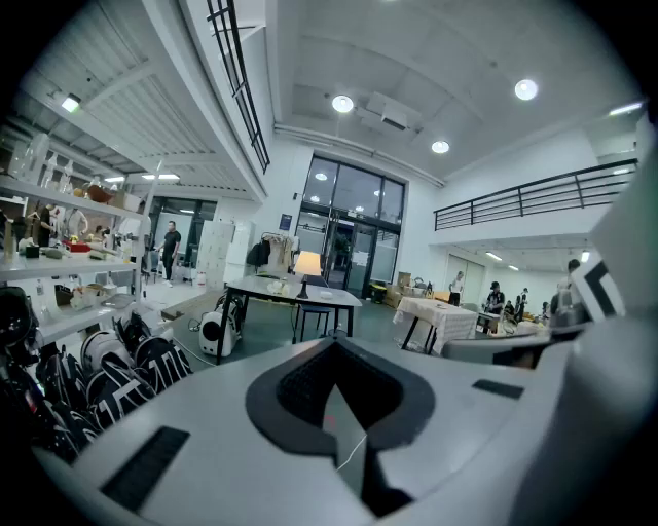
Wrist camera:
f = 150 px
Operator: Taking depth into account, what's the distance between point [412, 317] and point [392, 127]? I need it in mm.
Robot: 5178 mm
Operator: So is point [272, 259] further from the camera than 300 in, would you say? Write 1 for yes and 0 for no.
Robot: 0
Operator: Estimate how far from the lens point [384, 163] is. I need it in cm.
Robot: 477.6 cm
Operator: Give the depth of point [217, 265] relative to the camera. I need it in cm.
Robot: 353.7 cm
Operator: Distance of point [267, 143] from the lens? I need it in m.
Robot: 3.678 m
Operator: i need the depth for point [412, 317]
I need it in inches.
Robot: 73.8 in
